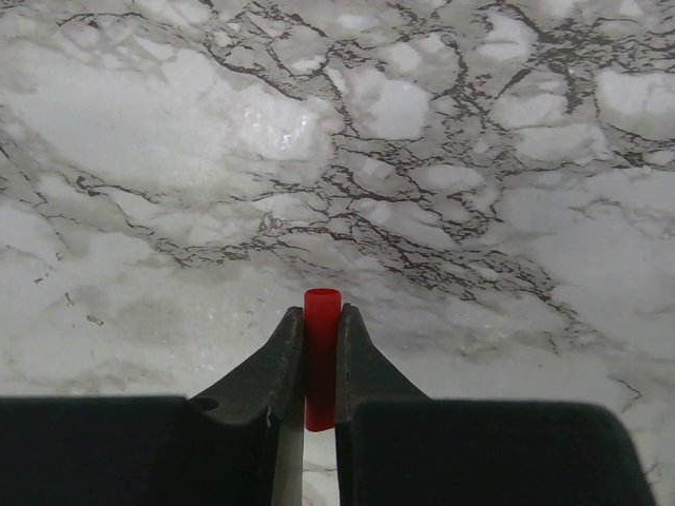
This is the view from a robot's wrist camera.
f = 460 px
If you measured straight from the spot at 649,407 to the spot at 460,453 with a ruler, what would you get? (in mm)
205 mm

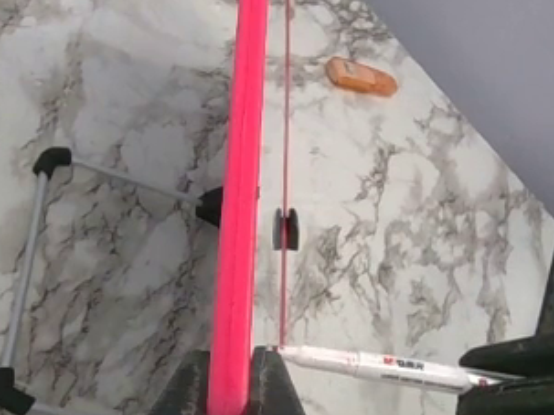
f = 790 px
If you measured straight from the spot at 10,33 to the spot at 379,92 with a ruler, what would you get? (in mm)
351 mm

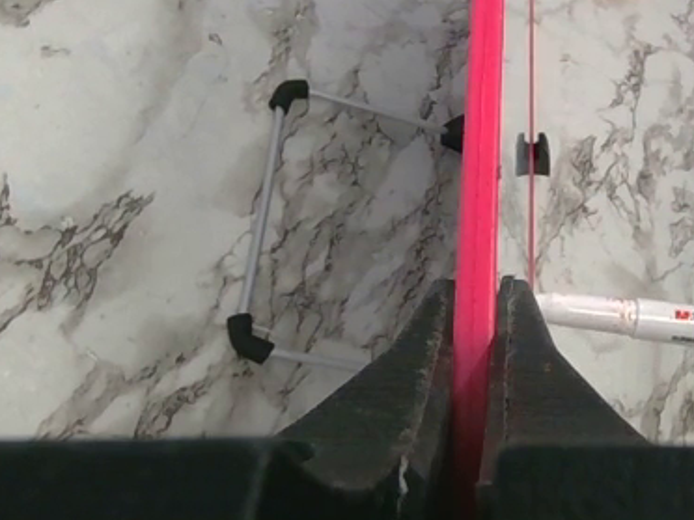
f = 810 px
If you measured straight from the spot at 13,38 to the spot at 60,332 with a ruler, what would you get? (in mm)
142 mm

